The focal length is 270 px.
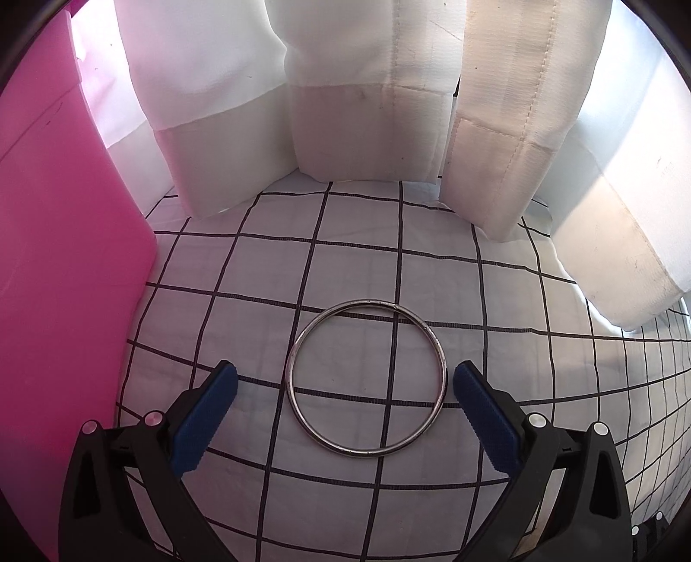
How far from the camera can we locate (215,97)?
97mm

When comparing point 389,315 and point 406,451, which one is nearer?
point 406,451

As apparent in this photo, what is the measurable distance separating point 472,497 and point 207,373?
136 millimetres

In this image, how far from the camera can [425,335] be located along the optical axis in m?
0.119

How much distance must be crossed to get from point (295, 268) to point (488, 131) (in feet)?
0.389

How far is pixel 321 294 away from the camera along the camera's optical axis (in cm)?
12.9

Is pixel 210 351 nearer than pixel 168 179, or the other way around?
pixel 210 351

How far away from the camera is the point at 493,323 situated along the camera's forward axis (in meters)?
0.120

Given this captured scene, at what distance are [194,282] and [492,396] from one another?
152 mm

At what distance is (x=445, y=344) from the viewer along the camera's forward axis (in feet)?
0.382

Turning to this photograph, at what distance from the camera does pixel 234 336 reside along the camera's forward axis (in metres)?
0.119

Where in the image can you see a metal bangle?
[366, 378]

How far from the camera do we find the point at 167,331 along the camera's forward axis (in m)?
0.119

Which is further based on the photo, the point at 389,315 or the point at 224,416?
the point at 389,315

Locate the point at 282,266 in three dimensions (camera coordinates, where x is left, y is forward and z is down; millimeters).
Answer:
(32, 136, -12)

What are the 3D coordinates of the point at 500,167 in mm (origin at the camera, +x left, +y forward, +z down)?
(-77, 105, -61)

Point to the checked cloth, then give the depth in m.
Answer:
(497,294), 0.128 m

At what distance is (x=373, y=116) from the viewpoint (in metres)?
0.124

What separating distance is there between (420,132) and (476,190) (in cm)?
4.5
